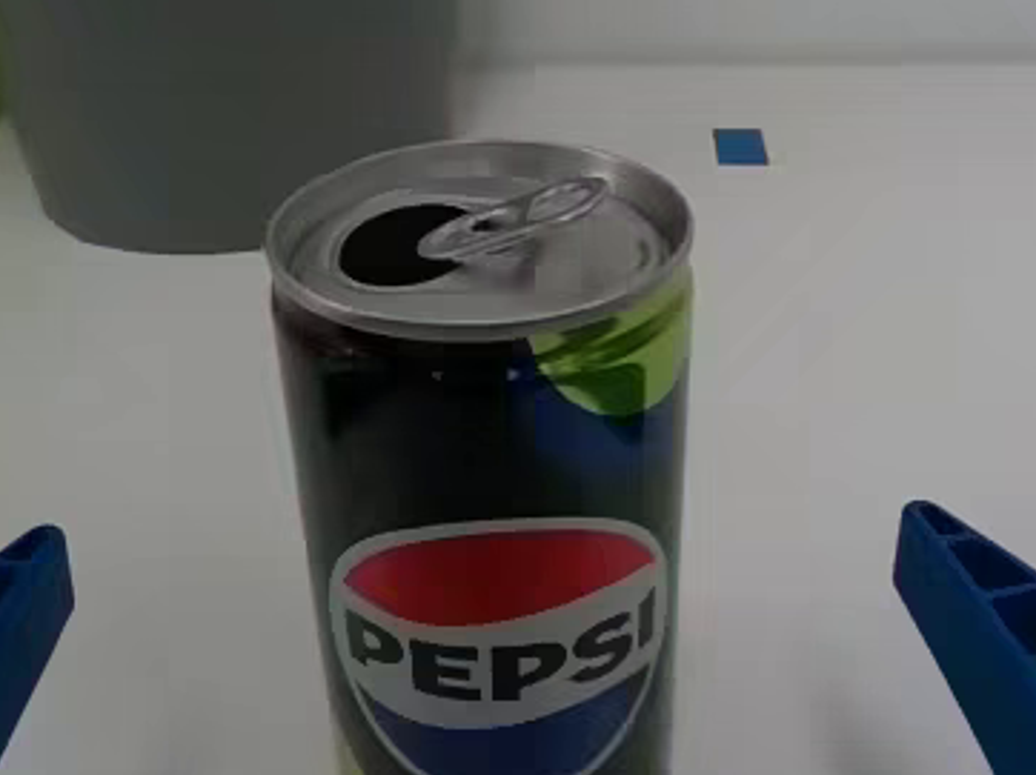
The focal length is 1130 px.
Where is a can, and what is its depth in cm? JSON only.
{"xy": [487, 407], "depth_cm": 11.8}
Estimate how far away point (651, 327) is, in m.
0.123
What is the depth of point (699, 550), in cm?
23.0
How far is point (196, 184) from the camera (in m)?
0.354
